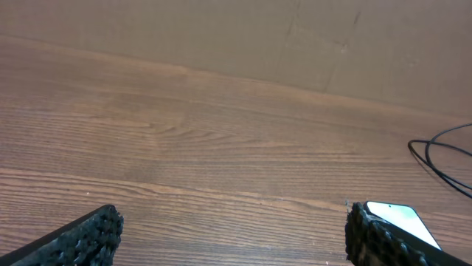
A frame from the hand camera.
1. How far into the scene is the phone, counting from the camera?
0.323 metres
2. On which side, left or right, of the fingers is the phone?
right
